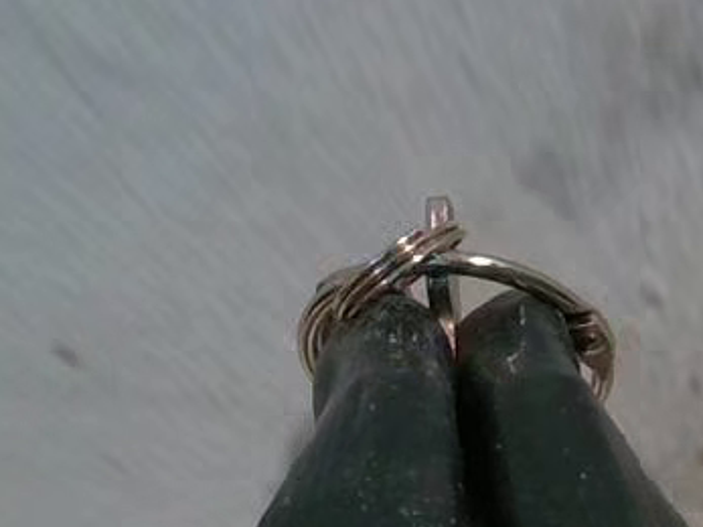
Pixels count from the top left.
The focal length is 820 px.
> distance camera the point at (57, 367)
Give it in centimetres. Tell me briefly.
The depth is 16.3 centimetres.
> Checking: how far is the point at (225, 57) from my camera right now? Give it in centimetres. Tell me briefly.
Estimated at 12.2 centimetres.
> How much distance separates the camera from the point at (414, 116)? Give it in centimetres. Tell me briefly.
Depth: 11.6 centimetres.
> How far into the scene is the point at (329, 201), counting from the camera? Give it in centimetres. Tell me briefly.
I'd say 12.4 centimetres.
